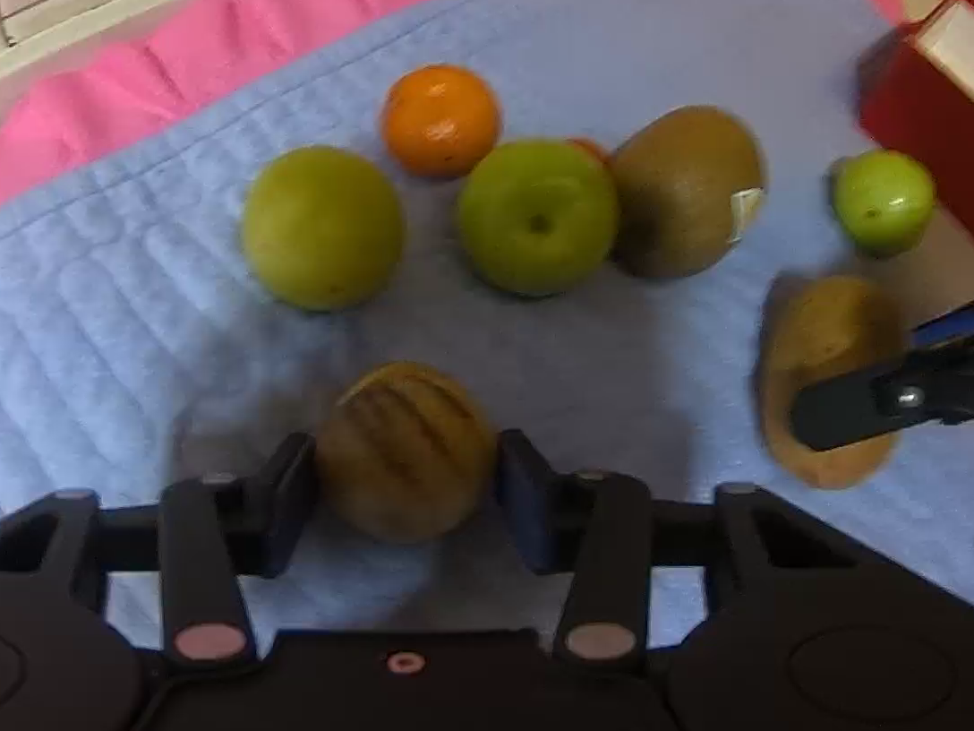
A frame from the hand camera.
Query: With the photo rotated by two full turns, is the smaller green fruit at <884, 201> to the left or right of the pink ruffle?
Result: Right
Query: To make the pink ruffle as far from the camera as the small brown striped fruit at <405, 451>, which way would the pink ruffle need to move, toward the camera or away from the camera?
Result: Toward the camera
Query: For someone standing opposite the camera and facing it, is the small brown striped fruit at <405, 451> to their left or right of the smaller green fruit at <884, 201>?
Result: Right
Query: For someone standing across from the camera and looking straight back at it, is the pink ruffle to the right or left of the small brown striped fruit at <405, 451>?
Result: Right
